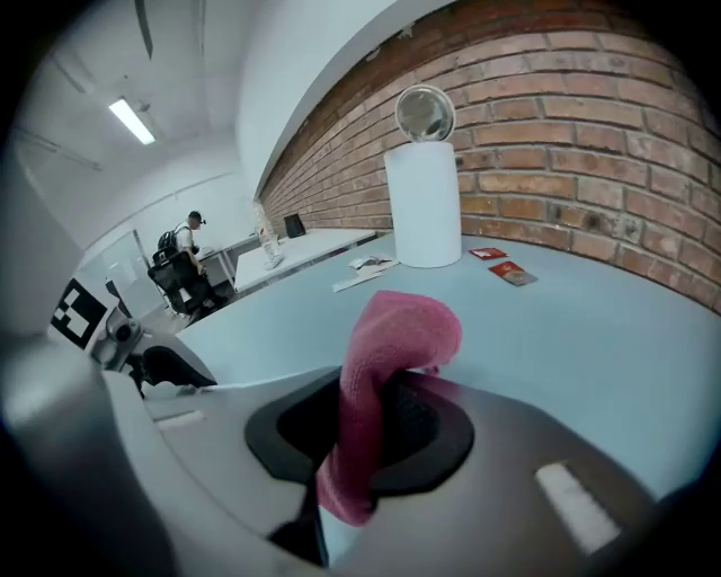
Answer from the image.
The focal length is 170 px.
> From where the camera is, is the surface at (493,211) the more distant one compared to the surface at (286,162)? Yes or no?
no
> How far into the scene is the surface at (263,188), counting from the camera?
229.5 cm
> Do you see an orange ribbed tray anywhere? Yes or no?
no
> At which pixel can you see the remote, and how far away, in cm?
not in the image
